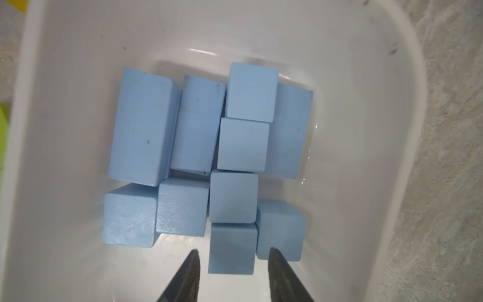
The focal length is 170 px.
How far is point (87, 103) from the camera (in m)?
0.087
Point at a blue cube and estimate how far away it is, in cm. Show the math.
Pixel: (231, 248)
Edges: (210, 247), (255, 249)
Apparent size = √((255 − 210)² + (249 − 247)²) = 45 px
Actual size ≈ 2.9 cm
Distance from the camera = focal length × actual size / apparent size = 170 × 2.9 / 45 = 11.0 cm
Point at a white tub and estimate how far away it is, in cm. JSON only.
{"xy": [78, 39], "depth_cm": 7.5}
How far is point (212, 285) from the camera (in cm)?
14.4
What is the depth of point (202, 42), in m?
0.122
